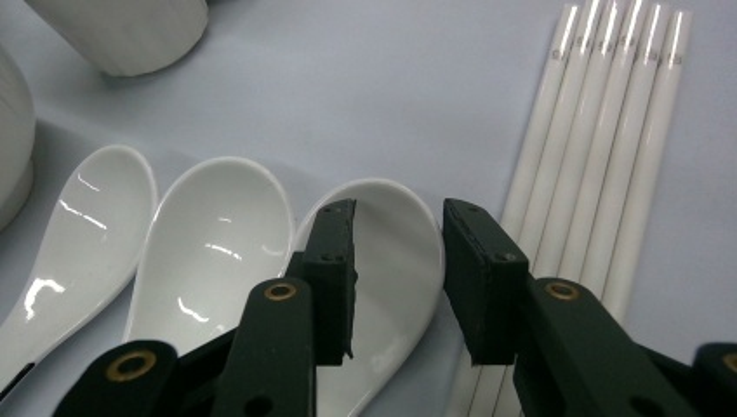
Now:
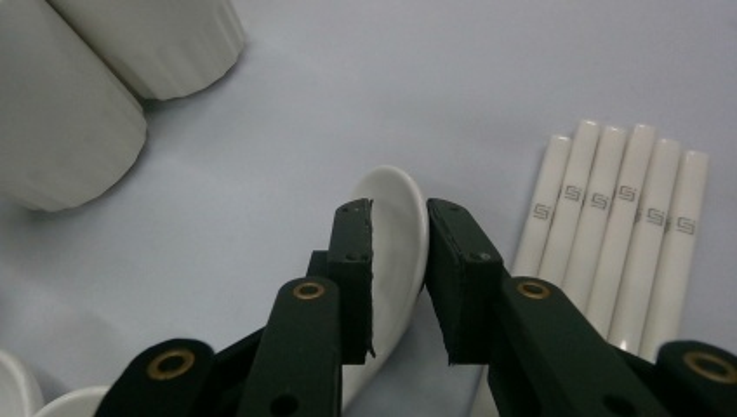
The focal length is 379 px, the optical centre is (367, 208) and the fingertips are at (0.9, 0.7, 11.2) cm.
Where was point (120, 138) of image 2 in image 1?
[192, 13]
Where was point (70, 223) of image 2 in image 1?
[145, 88]
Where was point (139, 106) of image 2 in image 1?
out of view
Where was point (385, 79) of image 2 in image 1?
out of view
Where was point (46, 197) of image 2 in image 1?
[129, 57]
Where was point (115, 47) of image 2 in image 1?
out of view
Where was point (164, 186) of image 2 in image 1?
[227, 59]
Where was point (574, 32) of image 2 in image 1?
out of view
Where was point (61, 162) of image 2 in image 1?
[149, 18]
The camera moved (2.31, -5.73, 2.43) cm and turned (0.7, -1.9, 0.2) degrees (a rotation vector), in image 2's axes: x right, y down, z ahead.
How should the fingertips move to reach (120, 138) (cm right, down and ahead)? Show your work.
Match in image 1: (192, 13)
Lens distortion: small
Without the rotation = (192, 13) rotated by (-0.7, 1.9, -0.2) degrees = (207, 22)
Disparity in y = 22 - 138 = -116 px
Pixels from centre = 22 - 208 = -186 px
Depth = (focal length · move down - pixels from centre · move ahead) / disparity = (379 · (-5.73) - (-186) · 2.43) / (-116) = (-2171.67 - (-451.98)) / (-116) = -1719.69 / (-116) = 14.8 cm
Right of the camera = (x - centre x) · depth / focal length = (120 - 367) · 14.8 / 379 = -9.6 cm
Down from the camera = (y - centre y) · depth / focal length = (138 - 208) · 14.8 / 379 = -2.7 cm
From the fingertips = (right, down, depth) - fingertips = (-9.6, -2.7, 14.8) - (0.9, 0.7, 11.2) = (-10.5, -3.4, 3.6) cm
Would closing now pinch that exact spot? no
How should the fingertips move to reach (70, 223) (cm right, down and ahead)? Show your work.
Match in image 1: (145, 88)
Lens distortion: small
Without the rotation = (145, 88) rotated by (-0.7, 1.9, -0.2) degrees = (162, 96)
Disparity in y = 96 - 223 = -127 px
Pixels from centre = 96 - 208 = -112 px
Depth = (focal length · move down - pixels from centre · move ahead) / disparity = (379 · (-5.73) - (-112) · 2.43) / (-127) = (-2171.67 - (-272.16)) / (-127) = -1899.51 / (-127) = 15.0 cm
Right of the camera = (x - centre x) · depth / focal length = (70 - 367) · 15.0 / 379 = -11.8 cm
Down from the camera = (y - centre y) · depth / focal length = (223 - 208) · 15.0 / 379 = 0.6 cm
From the fingertips = (right, down, depth) - fingertips = (-11.8, 0.6, 15.0) - (0.9, 0.7, 11.2) = (-12.7, -0.1, 3.8) cm
Would closing now pinch that exact spot? no
